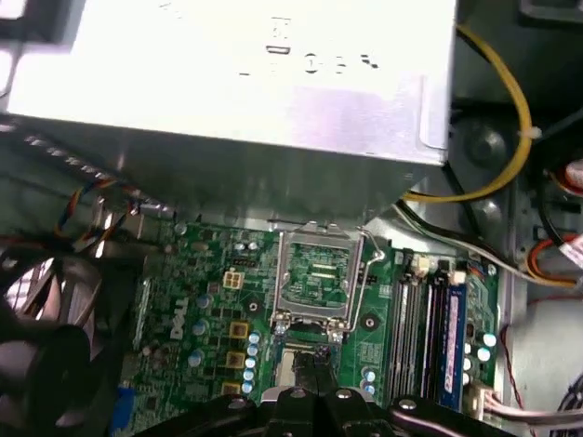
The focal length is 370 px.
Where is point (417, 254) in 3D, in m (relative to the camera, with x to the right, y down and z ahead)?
(0.079, 0.023, 0.231)

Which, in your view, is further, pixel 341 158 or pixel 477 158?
pixel 477 158

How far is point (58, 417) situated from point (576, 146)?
28.2 cm

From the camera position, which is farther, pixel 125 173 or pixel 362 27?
pixel 125 173

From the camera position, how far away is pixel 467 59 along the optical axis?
206 millimetres

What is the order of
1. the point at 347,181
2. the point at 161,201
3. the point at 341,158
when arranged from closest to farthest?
the point at 341,158, the point at 347,181, the point at 161,201

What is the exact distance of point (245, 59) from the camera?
4.30 inches

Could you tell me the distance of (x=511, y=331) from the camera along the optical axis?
0.787ft

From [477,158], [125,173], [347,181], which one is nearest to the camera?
[347,181]

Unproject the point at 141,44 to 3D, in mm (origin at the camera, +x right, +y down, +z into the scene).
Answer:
(-45, -53, 111)

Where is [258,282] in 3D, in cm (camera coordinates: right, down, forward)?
(-2.2, 4.1, 23.9)

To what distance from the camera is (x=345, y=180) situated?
133mm

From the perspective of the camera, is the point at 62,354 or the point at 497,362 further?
the point at 497,362

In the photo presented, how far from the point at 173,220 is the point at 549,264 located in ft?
0.761

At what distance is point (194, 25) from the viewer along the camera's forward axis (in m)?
0.111

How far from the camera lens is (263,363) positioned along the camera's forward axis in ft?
0.753

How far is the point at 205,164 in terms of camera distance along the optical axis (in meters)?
0.136

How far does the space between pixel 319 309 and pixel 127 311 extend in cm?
11.1

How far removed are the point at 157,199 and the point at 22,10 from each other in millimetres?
134

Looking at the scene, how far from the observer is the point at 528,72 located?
0.211 meters

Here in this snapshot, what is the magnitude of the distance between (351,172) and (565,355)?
226 millimetres

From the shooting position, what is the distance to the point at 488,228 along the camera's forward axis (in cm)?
25.2

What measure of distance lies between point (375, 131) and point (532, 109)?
20.7cm
